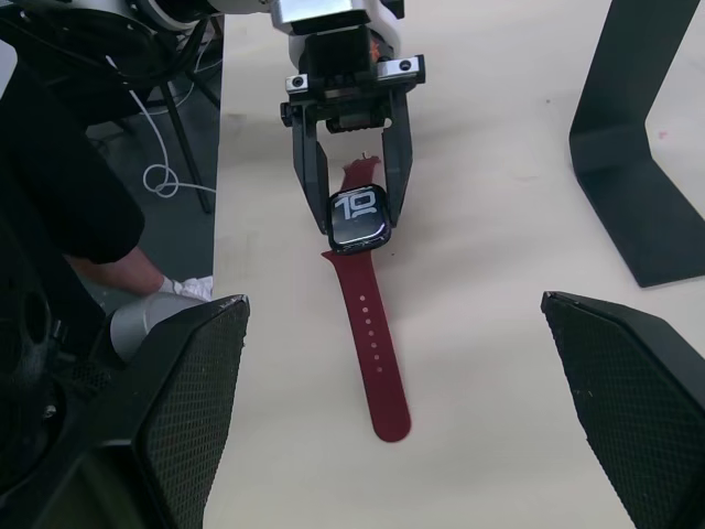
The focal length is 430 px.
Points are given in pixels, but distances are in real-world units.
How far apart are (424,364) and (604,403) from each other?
168 mm

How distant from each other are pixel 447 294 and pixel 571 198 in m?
0.117

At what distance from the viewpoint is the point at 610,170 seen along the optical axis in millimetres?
299

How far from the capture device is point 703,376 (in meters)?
0.062

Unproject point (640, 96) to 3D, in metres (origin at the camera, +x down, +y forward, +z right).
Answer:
(-0.110, 0.281, 0.191)

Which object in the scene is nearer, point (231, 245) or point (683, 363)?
point (683, 363)

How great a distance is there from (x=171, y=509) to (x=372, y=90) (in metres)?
0.226

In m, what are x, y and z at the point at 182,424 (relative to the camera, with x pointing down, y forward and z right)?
(0.025, 0.065, -0.026)

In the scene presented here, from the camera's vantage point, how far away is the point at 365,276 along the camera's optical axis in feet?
0.780

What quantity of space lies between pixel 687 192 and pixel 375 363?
243mm

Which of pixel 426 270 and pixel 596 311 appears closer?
pixel 596 311

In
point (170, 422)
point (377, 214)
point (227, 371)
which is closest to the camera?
point (170, 422)

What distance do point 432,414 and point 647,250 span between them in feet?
0.548

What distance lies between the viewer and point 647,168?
29.6cm

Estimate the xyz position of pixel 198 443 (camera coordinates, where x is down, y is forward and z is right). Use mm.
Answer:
(30, 70, -25)

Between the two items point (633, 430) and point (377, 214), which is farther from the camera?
point (377, 214)

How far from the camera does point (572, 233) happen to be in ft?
0.919

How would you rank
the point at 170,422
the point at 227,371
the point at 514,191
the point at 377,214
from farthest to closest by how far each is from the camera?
the point at 514,191
the point at 377,214
the point at 227,371
the point at 170,422

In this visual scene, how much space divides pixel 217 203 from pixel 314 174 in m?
0.155

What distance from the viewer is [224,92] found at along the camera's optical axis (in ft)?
1.443

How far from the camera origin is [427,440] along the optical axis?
8.68 inches

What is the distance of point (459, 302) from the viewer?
0.261 metres

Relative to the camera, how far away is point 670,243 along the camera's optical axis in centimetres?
26.1
